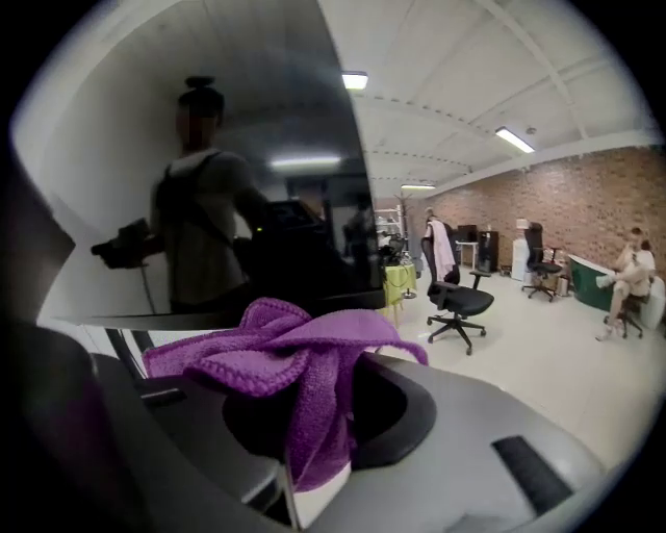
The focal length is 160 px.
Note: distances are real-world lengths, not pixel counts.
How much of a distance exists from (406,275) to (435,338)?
2.686 ft

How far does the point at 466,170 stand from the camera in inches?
133.34

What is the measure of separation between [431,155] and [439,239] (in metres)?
3.28

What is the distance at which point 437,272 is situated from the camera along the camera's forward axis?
4.584 feet

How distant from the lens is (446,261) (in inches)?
53.32

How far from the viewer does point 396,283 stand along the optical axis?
1.66 meters

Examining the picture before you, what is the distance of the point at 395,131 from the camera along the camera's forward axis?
2.31 meters

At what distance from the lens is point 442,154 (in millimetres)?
2938

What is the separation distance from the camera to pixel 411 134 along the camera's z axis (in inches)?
92.74

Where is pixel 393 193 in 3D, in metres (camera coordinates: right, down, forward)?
(1.830, -2.232, 4.380)

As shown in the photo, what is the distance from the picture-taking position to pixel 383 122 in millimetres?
2072

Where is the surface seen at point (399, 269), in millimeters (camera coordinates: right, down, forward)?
(713, 32, 1646)

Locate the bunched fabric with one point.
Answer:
(295,359)
